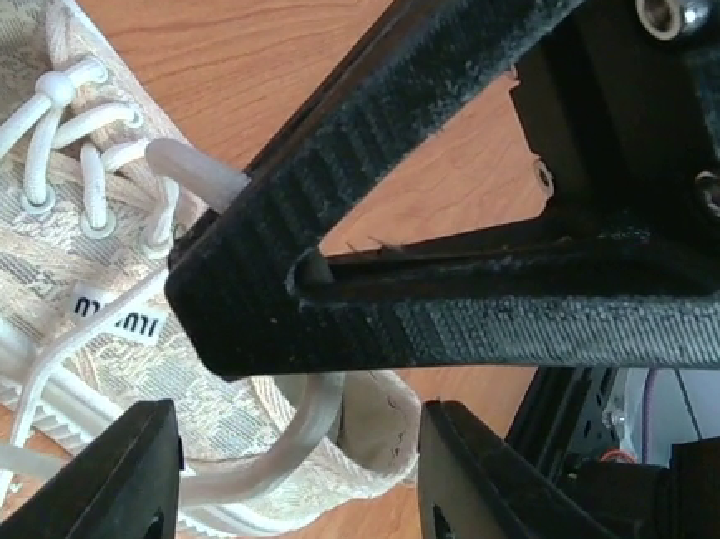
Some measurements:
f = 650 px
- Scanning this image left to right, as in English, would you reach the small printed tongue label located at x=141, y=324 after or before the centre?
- Before
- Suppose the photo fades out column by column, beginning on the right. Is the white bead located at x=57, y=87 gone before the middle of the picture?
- No
